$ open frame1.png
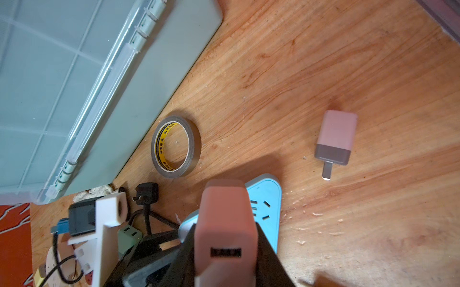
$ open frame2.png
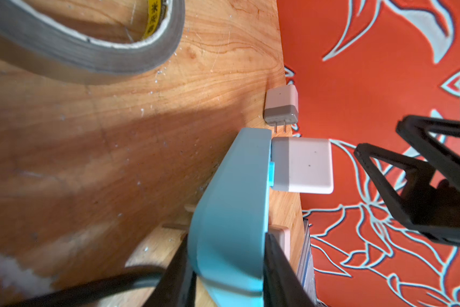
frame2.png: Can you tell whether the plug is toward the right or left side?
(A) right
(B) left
A
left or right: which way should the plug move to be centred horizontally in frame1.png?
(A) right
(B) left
B
